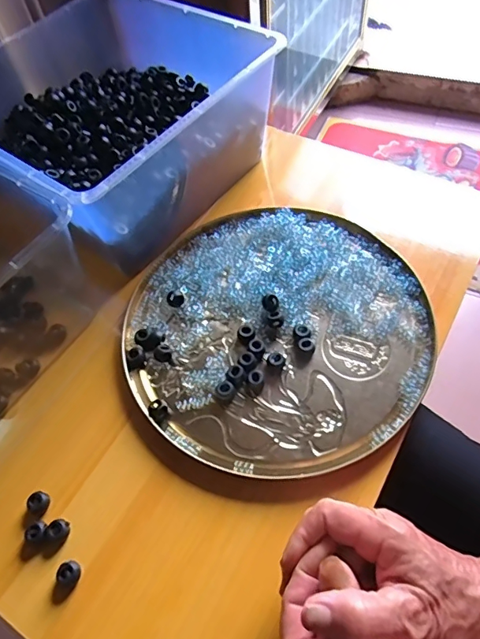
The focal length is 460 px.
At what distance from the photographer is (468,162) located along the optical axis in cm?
127.4

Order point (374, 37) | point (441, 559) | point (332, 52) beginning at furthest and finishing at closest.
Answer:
point (374, 37), point (332, 52), point (441, 559)

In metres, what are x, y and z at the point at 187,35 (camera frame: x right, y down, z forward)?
(-0.066, -0.356, 0.576)

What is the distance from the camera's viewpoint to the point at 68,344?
1.548 feet

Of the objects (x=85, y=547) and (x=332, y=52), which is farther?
(x=332, y=52)

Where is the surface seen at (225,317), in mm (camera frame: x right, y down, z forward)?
(-15, -2, 471)

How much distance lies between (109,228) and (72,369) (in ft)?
0.466

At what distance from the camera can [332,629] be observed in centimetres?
24.5

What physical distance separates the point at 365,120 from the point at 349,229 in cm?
108.6

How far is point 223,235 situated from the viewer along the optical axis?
1.724 feet

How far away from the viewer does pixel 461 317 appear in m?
1.025

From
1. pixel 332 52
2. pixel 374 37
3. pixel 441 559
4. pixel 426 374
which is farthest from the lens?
pixel 374 37

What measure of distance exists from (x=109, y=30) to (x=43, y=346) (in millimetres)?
458

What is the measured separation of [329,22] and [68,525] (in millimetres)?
1300

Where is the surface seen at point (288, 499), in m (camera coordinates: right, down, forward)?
(0.040, 0.147, 0.381)

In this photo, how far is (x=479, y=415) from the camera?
907mm

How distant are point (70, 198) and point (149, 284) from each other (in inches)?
5.52

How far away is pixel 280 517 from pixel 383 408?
0.129 m

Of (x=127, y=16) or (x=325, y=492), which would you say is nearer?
(x=325, y=492)

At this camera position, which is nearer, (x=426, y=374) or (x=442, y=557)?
(x=442, y=557)

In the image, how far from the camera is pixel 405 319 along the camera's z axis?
45.0 centimetres

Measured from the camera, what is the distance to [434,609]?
25.2cm

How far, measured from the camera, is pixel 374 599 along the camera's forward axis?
252mm
